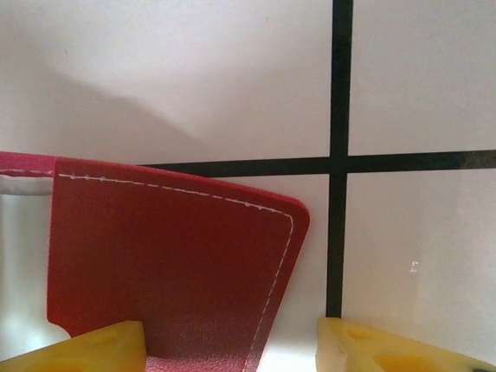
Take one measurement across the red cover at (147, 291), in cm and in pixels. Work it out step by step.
True span ≈ 5.7 cm
Edges: (48, 274), (274, 314)
Apparent span = √((274 - 48)² + (314 - 274)²) = 230 px
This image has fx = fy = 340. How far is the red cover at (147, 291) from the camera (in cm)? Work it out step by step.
Distance from the camera = focal length · true span / apparent span = 340 · 5.7 / 230 = 8.4 cm
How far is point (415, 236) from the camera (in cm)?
7.9
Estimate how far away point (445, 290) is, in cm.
8.2
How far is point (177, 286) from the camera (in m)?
0.085
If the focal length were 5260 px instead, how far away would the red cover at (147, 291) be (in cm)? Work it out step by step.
Distance from the camera = focal length · true span / apparent span = 5260 · 5.7 / 230 = 130.4 cm
